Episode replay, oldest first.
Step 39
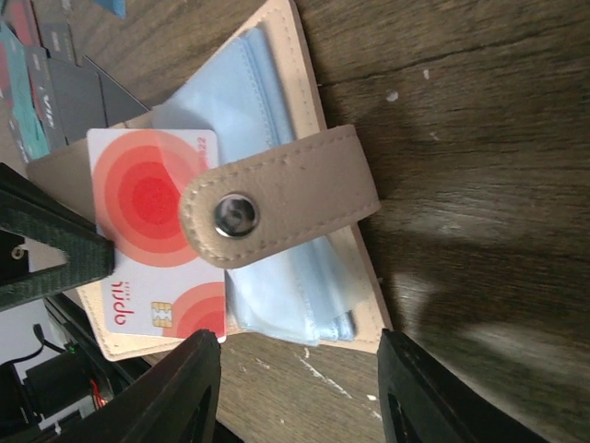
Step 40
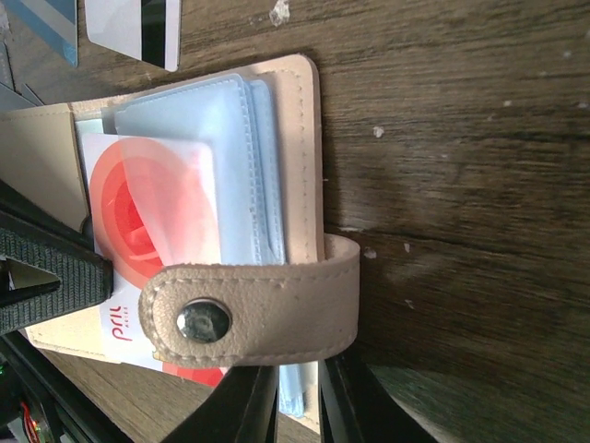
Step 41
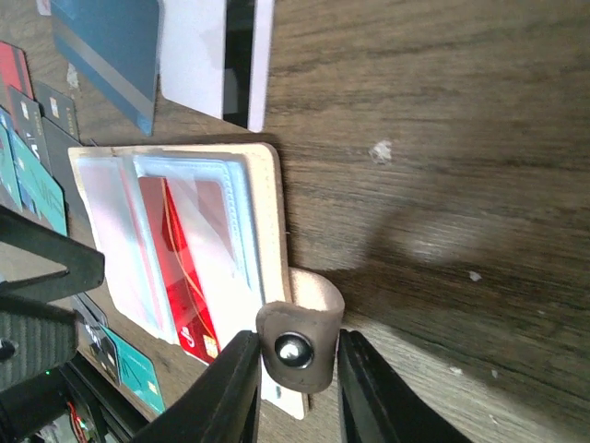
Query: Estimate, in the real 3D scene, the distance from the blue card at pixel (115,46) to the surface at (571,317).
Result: Measured in 3D, the distance from the blue card at pixel (115,46) to the surface at (571,317) is 17.3 centimetres.
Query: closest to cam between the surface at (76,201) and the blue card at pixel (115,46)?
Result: Between the surface at (76,201) and the blue card at pixel (115,46), the lens is nearest to the blue card at pixel (115,46).
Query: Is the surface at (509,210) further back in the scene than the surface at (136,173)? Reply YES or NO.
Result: NO.
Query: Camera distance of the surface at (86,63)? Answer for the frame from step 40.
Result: The distance from the camera to the surface at (86,63) is 13.8 centimetres.
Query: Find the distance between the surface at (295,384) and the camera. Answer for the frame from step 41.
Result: The range from the camera to the surface at (295,384) is 8.7 centimetres.
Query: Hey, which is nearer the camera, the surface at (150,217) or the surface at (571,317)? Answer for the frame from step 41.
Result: Of the surface at (150,217) and the surface at (571,317), the shallower in depth is the surface at (571,317).
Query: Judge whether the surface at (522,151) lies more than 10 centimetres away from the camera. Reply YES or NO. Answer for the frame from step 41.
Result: NO.
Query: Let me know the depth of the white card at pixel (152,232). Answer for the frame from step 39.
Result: The depth of the white card at pixel (152,232) is 14.3 centimetres.
